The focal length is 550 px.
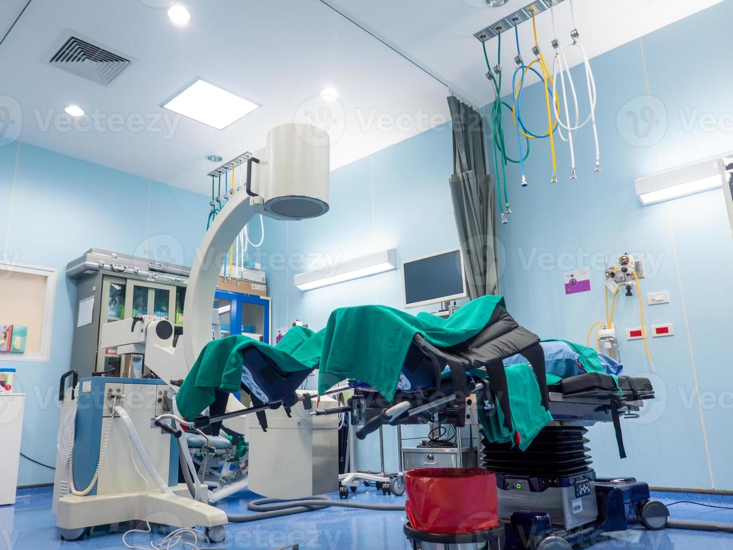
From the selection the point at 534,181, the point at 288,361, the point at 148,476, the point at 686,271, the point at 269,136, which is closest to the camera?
the point at 288,361

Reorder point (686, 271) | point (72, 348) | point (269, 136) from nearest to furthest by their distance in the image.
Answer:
point (269, 136)
point (686, 271)
point (72, 348)

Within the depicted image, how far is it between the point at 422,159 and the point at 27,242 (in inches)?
152

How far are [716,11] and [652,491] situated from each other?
3283 mm

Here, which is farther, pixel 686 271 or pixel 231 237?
pixel 686 271

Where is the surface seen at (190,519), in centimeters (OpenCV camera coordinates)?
(-85, 118, 261)

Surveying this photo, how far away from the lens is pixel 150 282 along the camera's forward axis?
556cm

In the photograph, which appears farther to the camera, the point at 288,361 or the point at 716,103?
the point at 716,103

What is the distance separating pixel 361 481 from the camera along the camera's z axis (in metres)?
4.29

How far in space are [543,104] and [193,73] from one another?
2.88m

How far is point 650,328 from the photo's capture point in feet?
12.3

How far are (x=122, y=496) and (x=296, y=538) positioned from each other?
39.8 inches

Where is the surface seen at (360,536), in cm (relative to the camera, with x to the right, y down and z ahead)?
(-3, 127, 266)

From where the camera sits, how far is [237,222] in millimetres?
2582

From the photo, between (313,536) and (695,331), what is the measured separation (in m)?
2.73

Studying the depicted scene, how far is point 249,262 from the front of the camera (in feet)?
22.2

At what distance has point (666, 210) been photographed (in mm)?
3812

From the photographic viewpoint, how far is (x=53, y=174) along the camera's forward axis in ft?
17.9

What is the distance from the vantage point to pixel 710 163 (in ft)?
11.5

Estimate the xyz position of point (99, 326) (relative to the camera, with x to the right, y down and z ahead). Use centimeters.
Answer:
(-245, 47, 501)

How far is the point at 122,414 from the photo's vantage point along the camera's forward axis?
117 inches

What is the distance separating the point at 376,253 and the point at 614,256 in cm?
218

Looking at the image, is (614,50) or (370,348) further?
(614,50)
